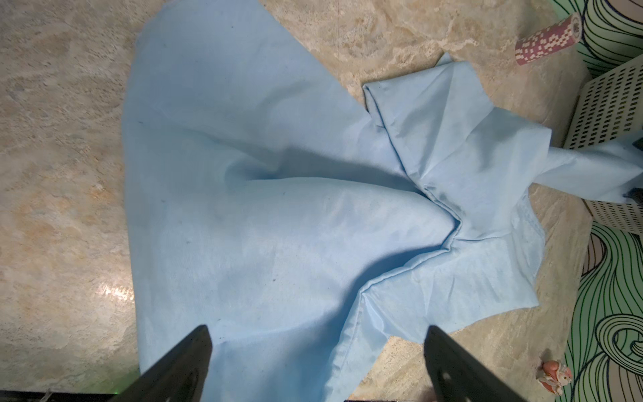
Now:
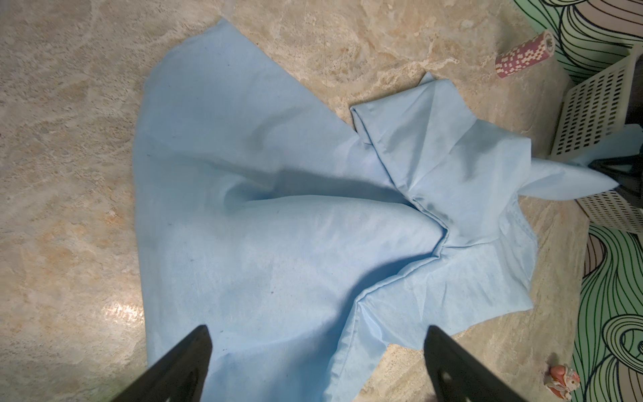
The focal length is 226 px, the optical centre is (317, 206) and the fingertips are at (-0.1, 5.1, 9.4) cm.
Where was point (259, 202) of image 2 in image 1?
[263, 182]
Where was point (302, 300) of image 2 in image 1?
[304, 289]
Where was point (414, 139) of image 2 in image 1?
[429, 124]
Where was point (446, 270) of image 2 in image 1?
[455, 264]
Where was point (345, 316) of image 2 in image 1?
[348, 307]
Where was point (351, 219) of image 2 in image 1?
[361, 206]
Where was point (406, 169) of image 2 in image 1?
[419, 155]
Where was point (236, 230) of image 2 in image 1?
[237, 212]
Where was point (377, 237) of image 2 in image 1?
[387, 226]
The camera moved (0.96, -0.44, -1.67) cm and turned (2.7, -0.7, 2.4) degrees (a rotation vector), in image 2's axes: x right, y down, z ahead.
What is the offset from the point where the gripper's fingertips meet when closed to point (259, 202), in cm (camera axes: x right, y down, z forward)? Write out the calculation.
Same point in image 1: (263, 182)
Lens distortion: small
Without the rotation = (263, 182) rotated by (-2.7, 0.7, -2.4) degrees = (265, 195)
Disparity in y = 195 - 202 = -7 px, too small to triangulate
Estimated depth ~ 20.3 cm
Right of the camera = (x - centre x) * depth / focal length = (259 - 317) * 20.3 / 226 = -5.2 cm
Down from the camera = (y - centre y) * depth / focal length = (202 - 206) * 20.3 / 226 = -0.4 cm
From the fingertips = (right, down, depth) - fingertips = (-5.2, -0.4, 20.3) - (-0.1, 5.1, 9.4) = (-5.1, -5.5, 10.9) cm
Is that point where the fingertips would close? no
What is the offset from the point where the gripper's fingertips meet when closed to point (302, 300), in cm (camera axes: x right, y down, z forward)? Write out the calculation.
Same point in image 1: (304, 289)
Lens distortion: small
Without the rotation = (304, 289) rotated by (-2.7, 0.7, -2.4) degrees = (310, 302)
Disparity in x = 310 - 302 = 8 px, too small to triangulate
Estimated depth ~ 23.9 cm
Right of the camera ~ -1.6 cm
Down from the camera ~ 9.3 cm
From the fingertips = (right, down, depth) - fingertips = (-1.6, 9.3, 23.9) - (-0.1, 5.1, 9.4) = (-1.5, 4.2, 14.5) cm
Is that point where the fingertips would close? no
